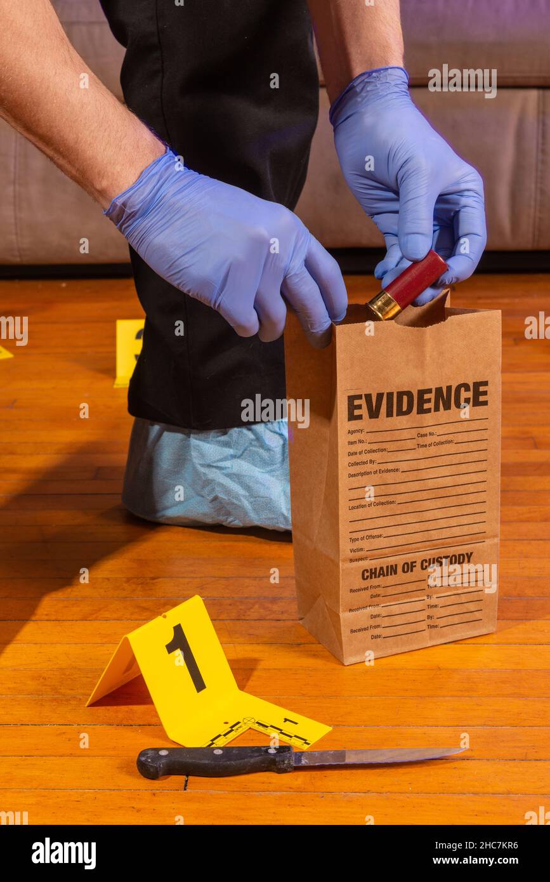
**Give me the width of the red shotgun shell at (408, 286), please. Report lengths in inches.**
0.8 in.

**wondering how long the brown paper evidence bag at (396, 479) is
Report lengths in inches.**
9.9 in.

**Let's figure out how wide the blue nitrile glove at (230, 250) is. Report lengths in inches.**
3.2 in.

